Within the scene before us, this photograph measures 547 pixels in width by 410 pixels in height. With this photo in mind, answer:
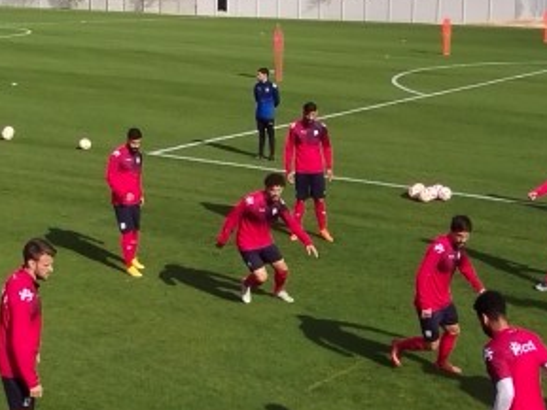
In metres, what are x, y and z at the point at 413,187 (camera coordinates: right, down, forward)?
(2.85, -0.34, 20.54)

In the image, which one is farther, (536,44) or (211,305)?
(536,44)

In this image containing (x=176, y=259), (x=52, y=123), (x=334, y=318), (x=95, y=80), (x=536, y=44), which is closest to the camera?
(x=334, y=318)

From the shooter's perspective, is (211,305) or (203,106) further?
(203,106)

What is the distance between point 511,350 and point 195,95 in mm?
29187

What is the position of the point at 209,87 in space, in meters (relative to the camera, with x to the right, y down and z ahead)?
(-2.40, -4.36, 38.06)

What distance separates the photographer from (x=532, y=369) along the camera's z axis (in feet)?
25.0

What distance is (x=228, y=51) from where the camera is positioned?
5281cm

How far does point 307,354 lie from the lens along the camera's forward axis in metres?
12.3

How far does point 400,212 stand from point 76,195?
21.6 ft

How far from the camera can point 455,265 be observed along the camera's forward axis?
11.4m

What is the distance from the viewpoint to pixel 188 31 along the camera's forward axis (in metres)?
68.8

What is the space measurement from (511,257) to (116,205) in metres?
6.57

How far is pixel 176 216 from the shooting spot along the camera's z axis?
19.1m

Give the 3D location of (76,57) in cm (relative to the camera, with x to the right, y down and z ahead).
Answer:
(-913, -682, 4745)

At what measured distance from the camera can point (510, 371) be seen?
24.7 feet

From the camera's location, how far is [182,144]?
26.6m

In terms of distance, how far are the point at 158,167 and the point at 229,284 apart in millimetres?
8938

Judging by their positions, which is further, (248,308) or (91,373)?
(248,308)

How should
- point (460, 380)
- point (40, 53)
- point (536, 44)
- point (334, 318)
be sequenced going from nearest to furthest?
point (460, 380) → point (334, 318) → point (40, 53) → point (536, 44)

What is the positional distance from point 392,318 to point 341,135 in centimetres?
1519

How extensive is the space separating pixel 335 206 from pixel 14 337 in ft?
39.4

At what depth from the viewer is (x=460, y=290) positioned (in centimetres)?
1475
